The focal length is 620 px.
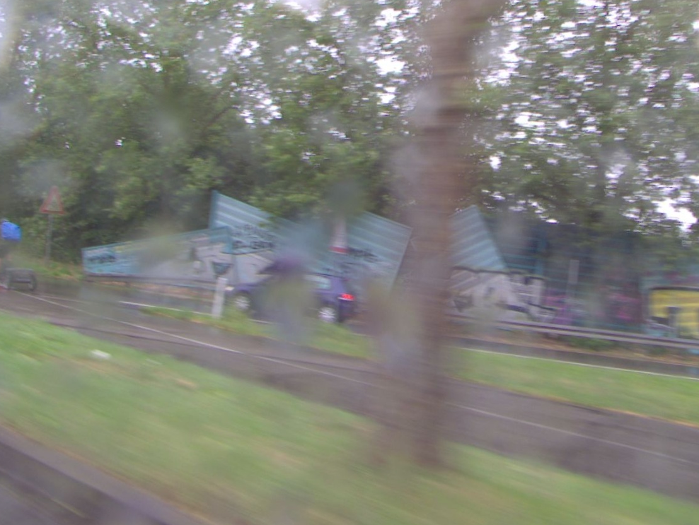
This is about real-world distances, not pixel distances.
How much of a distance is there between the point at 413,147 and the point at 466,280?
1921cm

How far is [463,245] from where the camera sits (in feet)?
73.6

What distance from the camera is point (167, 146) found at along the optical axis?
27110 millimetres

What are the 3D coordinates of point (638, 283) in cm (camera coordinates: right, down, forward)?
(1041, 69, 2123)

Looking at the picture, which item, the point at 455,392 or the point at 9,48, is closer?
the point at 455,392

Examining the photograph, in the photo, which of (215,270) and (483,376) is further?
(215,270)

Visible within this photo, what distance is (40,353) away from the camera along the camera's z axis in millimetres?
7733

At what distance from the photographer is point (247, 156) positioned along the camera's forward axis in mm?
28148

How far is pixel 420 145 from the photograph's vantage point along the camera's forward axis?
3745 mm

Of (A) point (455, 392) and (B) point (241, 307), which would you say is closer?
(A) point (455, 392)

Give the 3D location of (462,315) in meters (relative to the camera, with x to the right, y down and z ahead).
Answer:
(3.93, 1.77, 21.13)

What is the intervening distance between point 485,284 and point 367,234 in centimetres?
473

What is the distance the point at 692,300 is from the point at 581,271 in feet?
13.2

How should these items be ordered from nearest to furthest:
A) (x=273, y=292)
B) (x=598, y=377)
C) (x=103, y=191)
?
1. (x=598, y=377)
2. (x=273, y=292)
3. (x=103, y=191)

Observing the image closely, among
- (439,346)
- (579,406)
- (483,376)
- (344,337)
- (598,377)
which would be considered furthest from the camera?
(344,337)

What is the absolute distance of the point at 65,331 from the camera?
1042 centimetres

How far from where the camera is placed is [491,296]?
22.2 m

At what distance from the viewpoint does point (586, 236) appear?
19931 mm

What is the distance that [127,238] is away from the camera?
2823 cm

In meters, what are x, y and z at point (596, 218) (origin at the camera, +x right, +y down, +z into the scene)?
(9.29, -1.64, 22.41)

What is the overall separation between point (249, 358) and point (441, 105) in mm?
7111

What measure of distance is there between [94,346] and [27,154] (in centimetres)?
2533

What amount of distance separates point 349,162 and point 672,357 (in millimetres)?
13183
